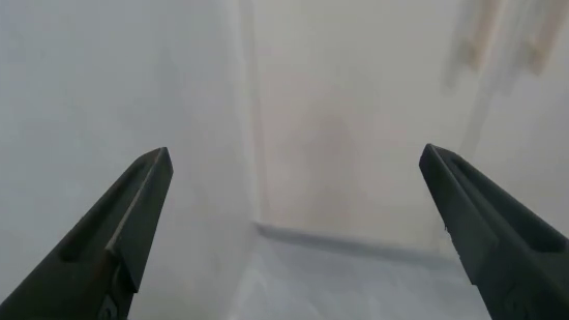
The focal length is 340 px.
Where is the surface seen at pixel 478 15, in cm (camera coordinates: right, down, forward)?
(28.2, -21.1, 50.1)

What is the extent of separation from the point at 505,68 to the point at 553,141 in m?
0.166

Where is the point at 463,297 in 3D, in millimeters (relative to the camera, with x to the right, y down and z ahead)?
(432, 332, 805)

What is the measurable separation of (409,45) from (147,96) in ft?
1.327

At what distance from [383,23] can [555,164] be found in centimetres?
39.8

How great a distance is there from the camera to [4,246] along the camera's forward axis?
26.3 cm

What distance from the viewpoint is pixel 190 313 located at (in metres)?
0.570

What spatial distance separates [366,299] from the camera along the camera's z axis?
0.807 m

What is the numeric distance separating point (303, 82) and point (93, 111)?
37.8 cm

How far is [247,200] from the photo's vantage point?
2.587 ft

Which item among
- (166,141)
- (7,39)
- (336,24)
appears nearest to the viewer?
(7,39)

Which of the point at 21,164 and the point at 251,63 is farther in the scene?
the point at 251,63

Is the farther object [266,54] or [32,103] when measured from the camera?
[266,54]

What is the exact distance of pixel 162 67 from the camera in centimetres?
44.9

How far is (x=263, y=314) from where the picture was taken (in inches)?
30.77

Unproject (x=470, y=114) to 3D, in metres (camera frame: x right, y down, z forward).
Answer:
(0.317, -0.078, 0.586)

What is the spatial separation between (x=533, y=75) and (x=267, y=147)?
0.477m

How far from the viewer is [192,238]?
1.843ft

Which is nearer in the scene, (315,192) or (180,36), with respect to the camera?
(180,36)

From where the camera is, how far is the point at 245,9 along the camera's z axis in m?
0.579

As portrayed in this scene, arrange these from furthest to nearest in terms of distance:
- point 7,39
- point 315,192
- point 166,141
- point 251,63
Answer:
point 315,192 → point 251,63 → point 166,141 → point 7,39

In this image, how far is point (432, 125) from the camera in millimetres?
612

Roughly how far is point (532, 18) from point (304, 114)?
0.374 metres
